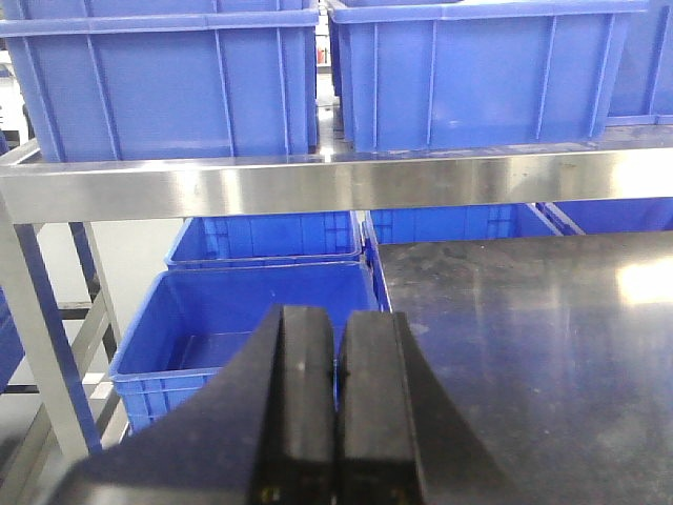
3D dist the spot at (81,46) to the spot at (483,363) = 51.1 centimeters
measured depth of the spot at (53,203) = 58.2 centimeters
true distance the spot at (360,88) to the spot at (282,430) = 56.0 centimeters
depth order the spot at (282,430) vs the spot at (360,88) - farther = The spot at (360,88)
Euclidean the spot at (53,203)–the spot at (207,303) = 53.2 centimeters
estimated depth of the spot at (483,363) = 42.3 centimeters
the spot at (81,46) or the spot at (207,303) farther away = The spot at (207,303)
